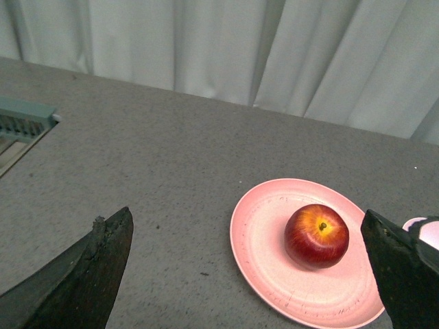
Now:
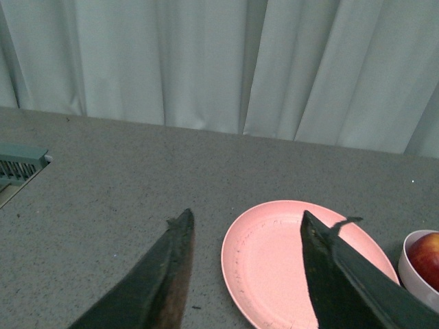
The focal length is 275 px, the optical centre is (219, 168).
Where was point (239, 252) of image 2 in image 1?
[245, 225]
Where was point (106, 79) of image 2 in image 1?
[116, 37]
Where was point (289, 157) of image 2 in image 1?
[298, 134]
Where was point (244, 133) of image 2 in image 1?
[254, 105]
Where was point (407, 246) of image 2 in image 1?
hidden
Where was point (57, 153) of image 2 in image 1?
[66, 112]
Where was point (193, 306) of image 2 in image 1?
[201, 273]
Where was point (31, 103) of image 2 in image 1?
[35, 57]
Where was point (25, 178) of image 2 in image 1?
[32, 136]
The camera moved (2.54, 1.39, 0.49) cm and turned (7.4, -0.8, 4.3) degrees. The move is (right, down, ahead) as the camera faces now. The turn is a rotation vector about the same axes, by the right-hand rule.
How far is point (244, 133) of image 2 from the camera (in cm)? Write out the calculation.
Match in image 1: (254, 105)
Lens distortion: small
Corrected for the turn = (254, 105) rotated by (-7.4, 0.8, -4.3) degrees = (254, 139)
Parallax in x = 254 - 244 = 10 px
Pixels from centre = 254 - 219 = 35 px
Depth = (focal length * move right - pixels from centre * move ahead) / parallax = (275 * 2.54 - 35 * 0.49) / 10 = (698.5 - 17.15) / 10 = 681.35 / 10 = 68.1 cm
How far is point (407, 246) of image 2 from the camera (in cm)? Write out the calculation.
Match in image 1: hidden, so can't triangulate
Depth ≈ 37.8 cm
